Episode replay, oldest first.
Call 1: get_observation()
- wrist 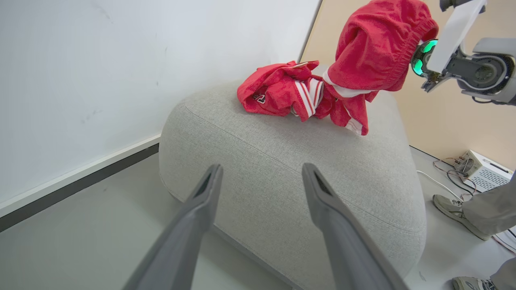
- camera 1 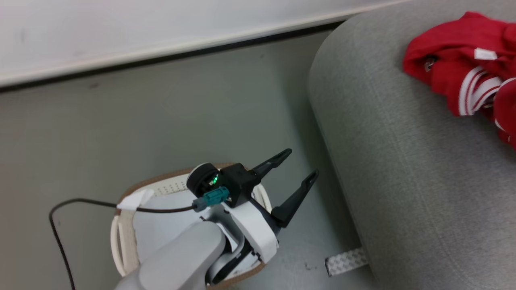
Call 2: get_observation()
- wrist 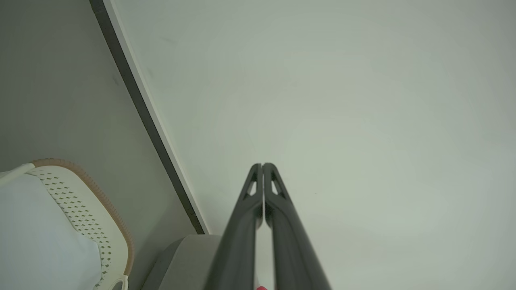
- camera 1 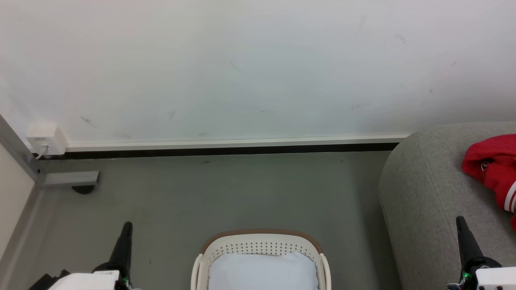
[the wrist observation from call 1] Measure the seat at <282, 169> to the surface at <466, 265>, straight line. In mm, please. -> 919 millimetres
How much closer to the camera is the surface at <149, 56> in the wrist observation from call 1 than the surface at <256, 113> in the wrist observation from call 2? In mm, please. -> 108 millimetres
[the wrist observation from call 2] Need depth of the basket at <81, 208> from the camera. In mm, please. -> 371 millimetres
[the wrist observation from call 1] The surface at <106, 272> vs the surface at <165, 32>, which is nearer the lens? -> the surface at <106, 272>
